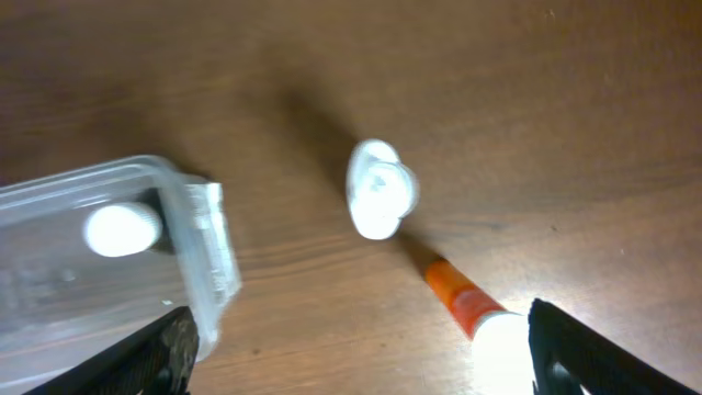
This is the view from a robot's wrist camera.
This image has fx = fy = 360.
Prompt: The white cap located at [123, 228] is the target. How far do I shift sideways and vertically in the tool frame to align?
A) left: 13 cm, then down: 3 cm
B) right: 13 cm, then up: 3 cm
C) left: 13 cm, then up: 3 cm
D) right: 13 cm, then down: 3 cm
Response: A

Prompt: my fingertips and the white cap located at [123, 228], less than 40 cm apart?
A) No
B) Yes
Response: B

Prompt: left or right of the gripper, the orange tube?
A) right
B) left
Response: A

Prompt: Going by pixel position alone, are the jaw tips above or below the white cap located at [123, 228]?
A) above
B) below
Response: B

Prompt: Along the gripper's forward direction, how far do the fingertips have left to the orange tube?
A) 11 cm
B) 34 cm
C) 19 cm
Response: A

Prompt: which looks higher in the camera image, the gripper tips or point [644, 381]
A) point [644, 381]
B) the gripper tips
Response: B

